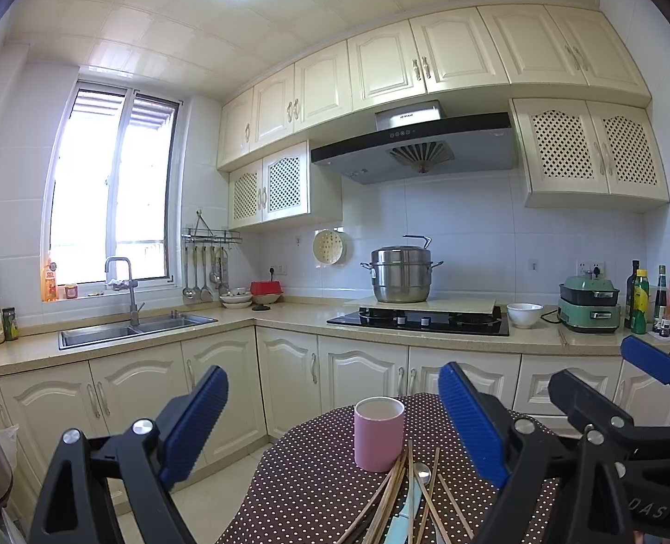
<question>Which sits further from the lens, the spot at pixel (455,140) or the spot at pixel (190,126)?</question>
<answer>the spot at pixel (190,126)</answer>
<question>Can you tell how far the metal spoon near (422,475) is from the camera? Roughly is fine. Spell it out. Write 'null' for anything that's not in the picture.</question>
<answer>thirty-two centimetres</answer>
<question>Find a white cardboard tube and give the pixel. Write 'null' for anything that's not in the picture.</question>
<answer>null</answer>
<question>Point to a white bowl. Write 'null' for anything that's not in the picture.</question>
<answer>(524,314)</answer>
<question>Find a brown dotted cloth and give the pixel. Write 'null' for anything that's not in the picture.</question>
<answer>(302,498)</answer>
